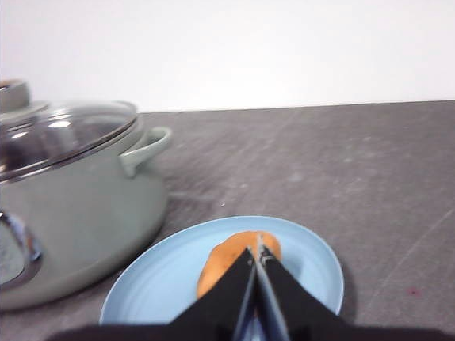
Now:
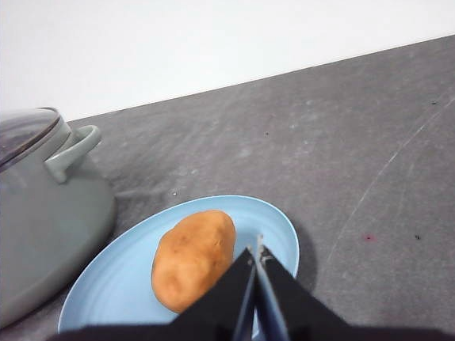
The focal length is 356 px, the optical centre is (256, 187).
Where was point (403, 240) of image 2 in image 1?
[450, 302]
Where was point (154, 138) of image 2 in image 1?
[209, 145]
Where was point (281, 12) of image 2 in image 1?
[353, 46]
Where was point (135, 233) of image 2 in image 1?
[182, 237]
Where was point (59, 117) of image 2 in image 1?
[137, 116]
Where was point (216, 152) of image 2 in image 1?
[267, 171]
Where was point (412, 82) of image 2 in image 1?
out of view
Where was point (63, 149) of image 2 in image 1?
[137, 147]
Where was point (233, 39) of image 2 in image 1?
[301, 64]
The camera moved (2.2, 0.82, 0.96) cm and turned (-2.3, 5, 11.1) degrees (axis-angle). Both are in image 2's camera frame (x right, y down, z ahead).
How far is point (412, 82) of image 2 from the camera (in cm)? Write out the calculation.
In image 1: out of view, so can't triangulate
Depth ≈ 53.3 cm
